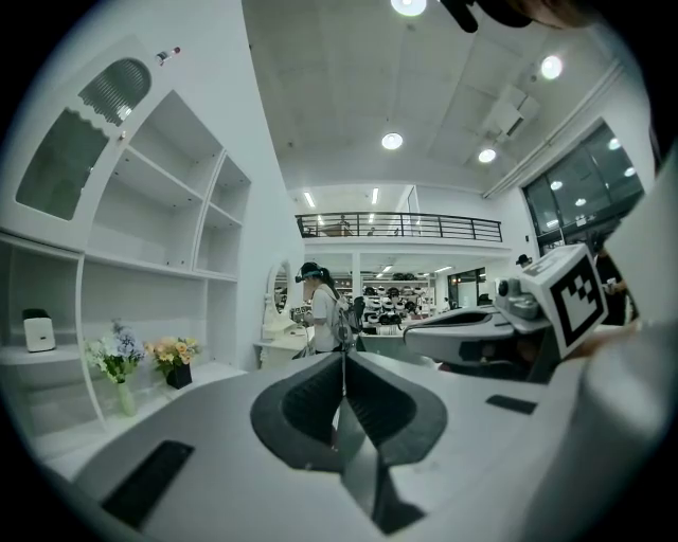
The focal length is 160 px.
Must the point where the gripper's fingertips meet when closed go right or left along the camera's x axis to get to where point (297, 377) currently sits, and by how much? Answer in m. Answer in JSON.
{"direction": "left", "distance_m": 0.031}

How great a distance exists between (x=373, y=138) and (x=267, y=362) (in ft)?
18.835

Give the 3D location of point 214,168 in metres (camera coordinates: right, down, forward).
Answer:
(-0.598, -0.486, 0.550)

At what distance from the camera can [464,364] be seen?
108 mm

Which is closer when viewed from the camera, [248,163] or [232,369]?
[232,369]

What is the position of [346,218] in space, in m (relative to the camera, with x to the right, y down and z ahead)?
(0.152, -1.640, 4.723)

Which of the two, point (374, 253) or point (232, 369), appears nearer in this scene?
point (232, 369)

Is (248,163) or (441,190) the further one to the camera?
(441,190)

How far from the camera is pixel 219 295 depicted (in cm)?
77.7

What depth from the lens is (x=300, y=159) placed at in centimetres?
442.4

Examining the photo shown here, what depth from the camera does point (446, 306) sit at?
19.002 ft

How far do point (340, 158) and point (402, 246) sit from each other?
332.4 centimetres

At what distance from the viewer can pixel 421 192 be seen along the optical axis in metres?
4.684

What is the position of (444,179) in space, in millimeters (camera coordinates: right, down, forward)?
(3316, -3010, 4211)

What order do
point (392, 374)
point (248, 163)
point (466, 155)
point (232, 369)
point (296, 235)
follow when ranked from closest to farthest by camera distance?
point (392, 374), point (232, 369), point (248, 163), point (296, 235), point (466, 155)

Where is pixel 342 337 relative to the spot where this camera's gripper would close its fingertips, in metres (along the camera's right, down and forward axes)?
(-0.001, 0.533, 1.258)

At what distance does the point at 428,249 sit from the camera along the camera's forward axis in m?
4.128

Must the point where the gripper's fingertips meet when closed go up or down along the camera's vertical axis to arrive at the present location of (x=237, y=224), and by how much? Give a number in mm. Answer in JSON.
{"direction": "up", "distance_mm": 321}

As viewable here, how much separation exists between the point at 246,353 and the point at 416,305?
13.538 ft

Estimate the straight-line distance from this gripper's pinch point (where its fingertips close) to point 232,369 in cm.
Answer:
97.9

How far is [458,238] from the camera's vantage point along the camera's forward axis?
13.239 ft

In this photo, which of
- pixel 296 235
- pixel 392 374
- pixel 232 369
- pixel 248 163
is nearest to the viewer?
pixel 392 374

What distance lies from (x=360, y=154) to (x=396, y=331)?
5419 mm

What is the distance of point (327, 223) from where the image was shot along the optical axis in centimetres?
476.7

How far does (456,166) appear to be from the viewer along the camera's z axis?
4.182m

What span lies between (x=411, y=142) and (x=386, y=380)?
5.874 metres

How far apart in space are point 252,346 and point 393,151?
595.0 centimetres
